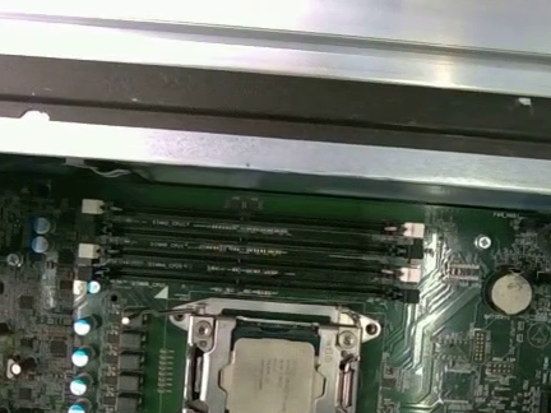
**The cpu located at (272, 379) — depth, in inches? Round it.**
9in

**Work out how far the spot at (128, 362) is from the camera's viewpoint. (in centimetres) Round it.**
23cm

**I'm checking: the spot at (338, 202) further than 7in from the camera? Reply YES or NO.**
YES

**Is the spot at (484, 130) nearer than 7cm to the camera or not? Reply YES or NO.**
NO

